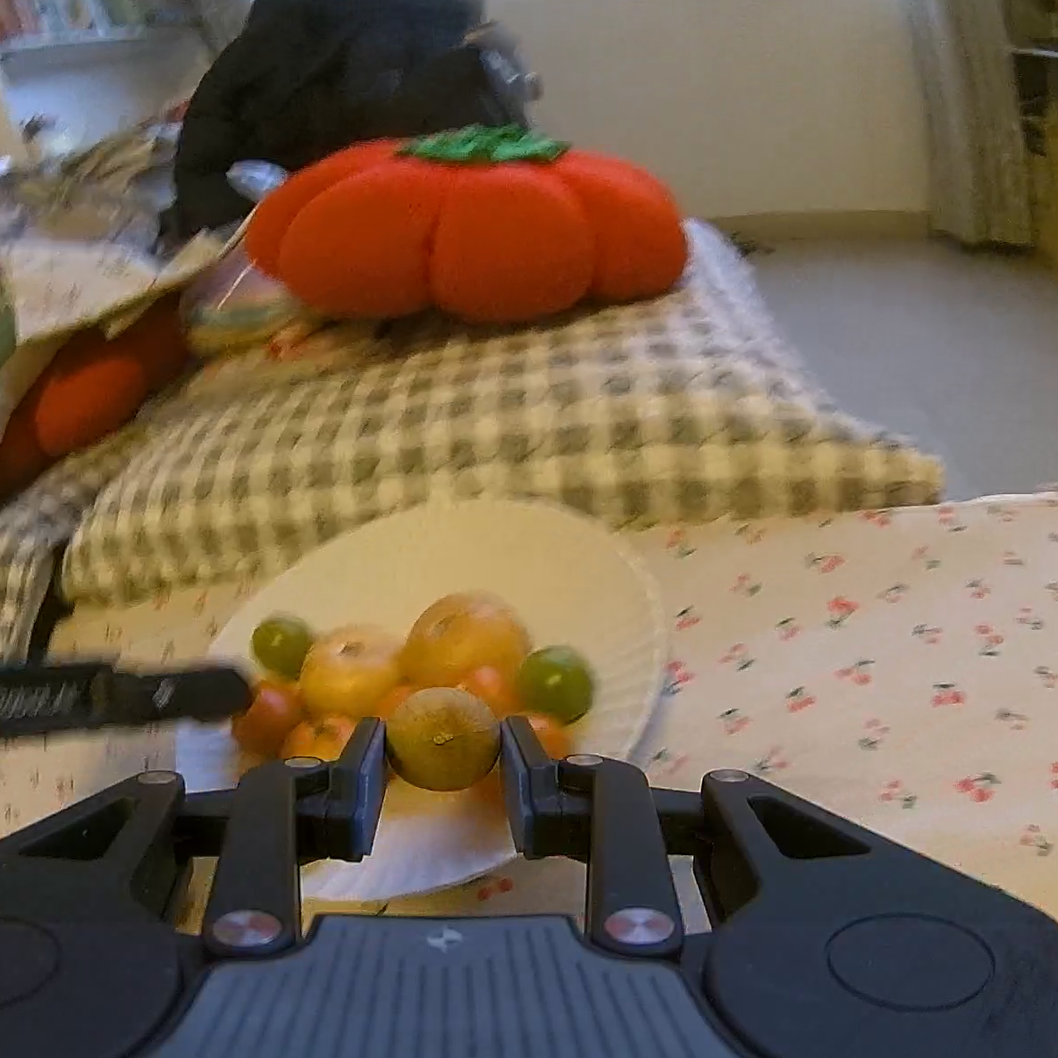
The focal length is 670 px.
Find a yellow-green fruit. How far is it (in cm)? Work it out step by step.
Pixel: (444, 744)
Opposite edges: (439, 687), (445, 790)
Size in the image = √((445 - 439)² + (790 - 687)²) = 103 px
True size ≈ 2.2 cm
Distance from the camera = focal length × true size / size in the image = 670 × 2.2 / 103 = 14.3 cm
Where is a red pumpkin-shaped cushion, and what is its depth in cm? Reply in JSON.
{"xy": [479, 224], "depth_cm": 39.8}
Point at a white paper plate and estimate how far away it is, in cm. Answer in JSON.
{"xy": [563, 571], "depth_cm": 29.2}
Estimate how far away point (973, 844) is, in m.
0.166
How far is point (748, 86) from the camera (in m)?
1.472
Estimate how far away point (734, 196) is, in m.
1.754
